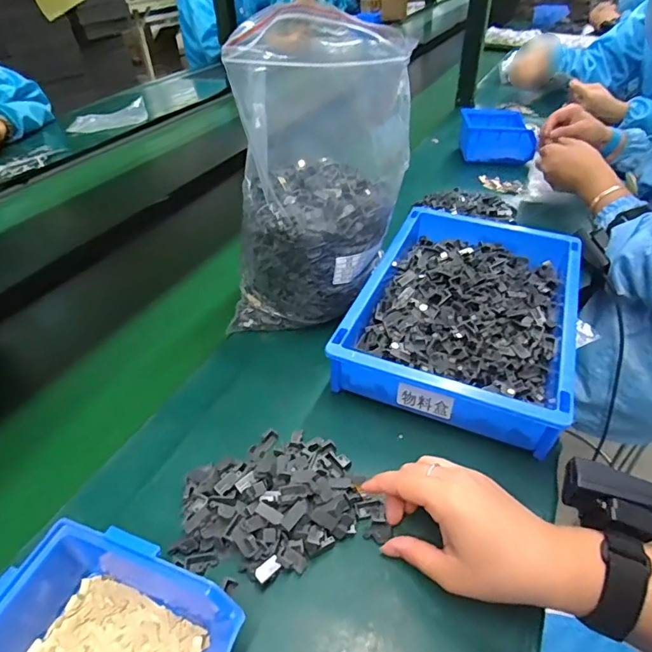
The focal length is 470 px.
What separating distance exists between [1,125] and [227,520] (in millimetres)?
1174

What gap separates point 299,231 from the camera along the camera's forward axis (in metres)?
0.441

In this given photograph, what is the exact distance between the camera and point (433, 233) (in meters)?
0.633

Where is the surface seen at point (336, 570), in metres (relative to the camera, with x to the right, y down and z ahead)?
(0.008, 0.179, 0.347)

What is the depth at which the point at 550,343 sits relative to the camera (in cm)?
46.5

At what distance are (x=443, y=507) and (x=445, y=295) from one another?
0.848 feet

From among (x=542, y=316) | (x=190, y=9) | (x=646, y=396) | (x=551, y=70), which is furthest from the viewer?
(x=190, y=9)

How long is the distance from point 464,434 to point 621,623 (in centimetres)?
18.1

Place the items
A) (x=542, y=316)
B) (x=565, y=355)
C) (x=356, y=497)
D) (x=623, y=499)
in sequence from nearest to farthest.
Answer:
(x=623, y=499), (x=356, y=497), (x=565, y=355), (x=542, y=316)

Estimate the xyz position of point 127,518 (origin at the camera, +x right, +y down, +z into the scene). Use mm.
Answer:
(-156, 152, 371)

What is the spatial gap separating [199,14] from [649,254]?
193.5 cm

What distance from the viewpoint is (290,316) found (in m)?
0.529

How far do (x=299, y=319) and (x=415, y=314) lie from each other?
12.8 centimetres

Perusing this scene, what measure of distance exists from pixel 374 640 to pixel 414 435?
0.569 feet

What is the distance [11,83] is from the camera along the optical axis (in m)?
1.225

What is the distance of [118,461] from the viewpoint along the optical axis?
411mm

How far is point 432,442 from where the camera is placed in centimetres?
43.4

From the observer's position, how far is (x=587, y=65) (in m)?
1.325

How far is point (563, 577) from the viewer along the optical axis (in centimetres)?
29.1

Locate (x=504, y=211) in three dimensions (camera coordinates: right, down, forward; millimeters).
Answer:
(289, -185, 762)

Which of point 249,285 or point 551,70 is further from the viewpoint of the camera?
point 551,70

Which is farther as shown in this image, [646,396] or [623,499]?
[646,396]
